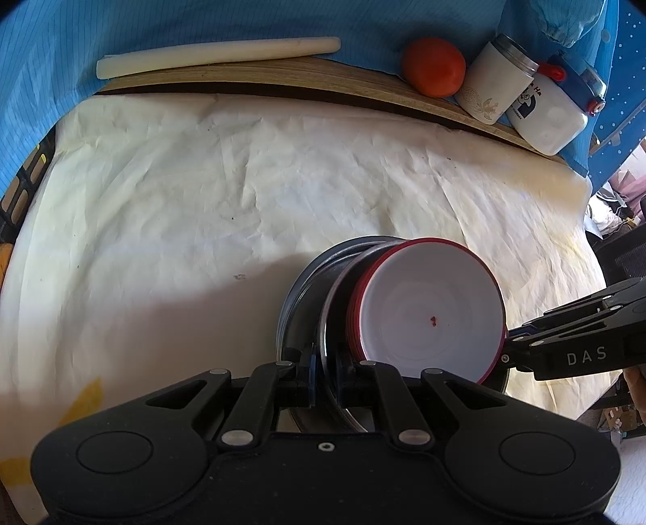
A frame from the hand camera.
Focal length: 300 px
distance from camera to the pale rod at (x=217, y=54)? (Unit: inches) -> 7.6 in
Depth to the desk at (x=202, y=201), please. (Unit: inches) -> 8.6 in
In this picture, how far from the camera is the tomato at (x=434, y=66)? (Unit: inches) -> 9.2 in
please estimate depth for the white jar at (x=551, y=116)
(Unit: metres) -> 0.259 m
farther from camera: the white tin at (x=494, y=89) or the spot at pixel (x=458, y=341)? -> the white tin at (x=494, y=89)
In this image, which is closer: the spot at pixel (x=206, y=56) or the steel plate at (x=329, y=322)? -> the steel plate at (x=329, y=322)
